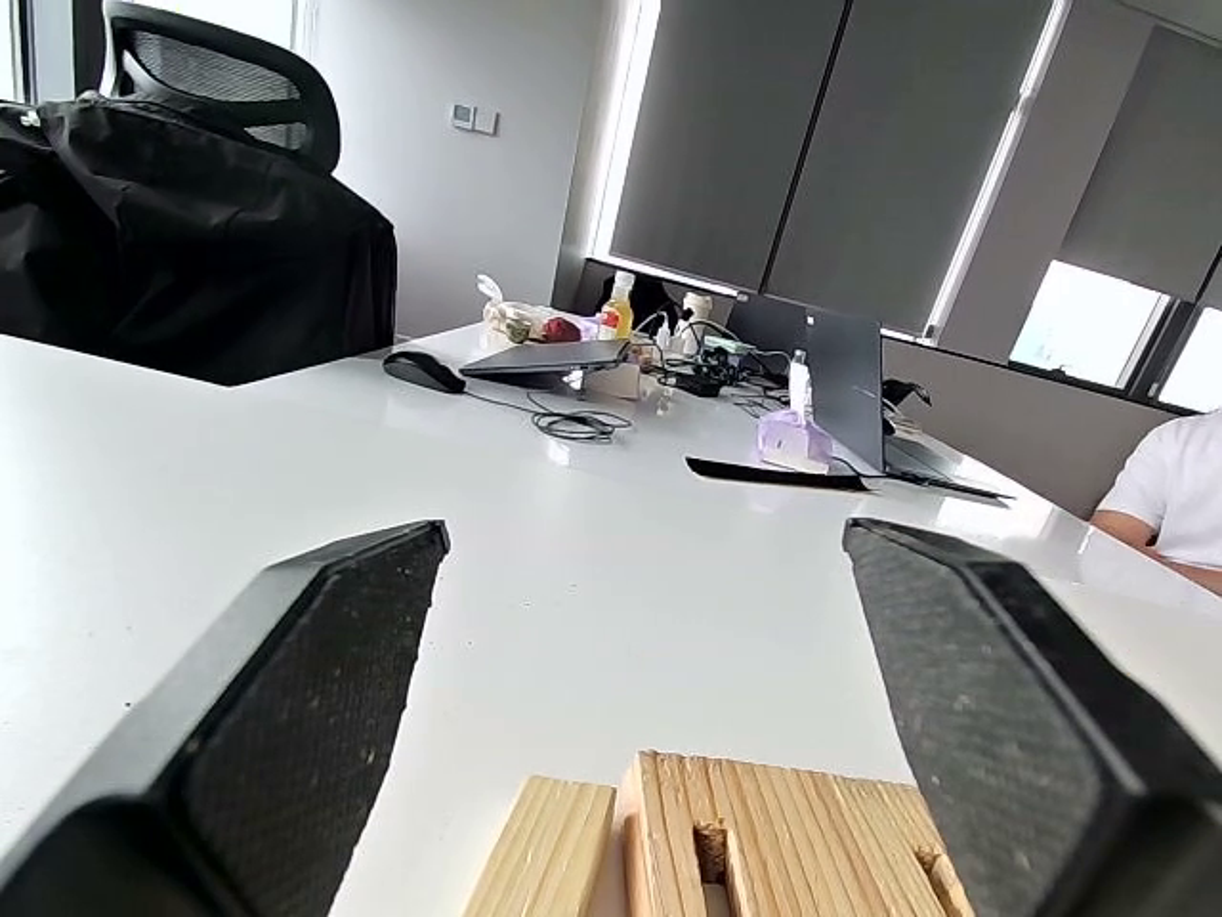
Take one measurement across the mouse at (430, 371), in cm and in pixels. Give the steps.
Actual size ~ 10.1 cm
Edges: (387, 358), (465, 382)
Apparent size = sqrt((465 - 387)**2 + (382 - 358)**2) = 82 px
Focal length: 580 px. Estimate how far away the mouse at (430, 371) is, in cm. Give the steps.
Depth = focal length * actual size / apparent size = 580 * 10.1 / 82 = 71.4 cm
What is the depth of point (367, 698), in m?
0.075
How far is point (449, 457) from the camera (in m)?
0.533
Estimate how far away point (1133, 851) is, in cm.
4.3
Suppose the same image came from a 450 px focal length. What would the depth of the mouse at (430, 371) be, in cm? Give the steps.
Depth = focal length * actual size / apparent size = 450 * 10.1 / 82 = 55.4 cm
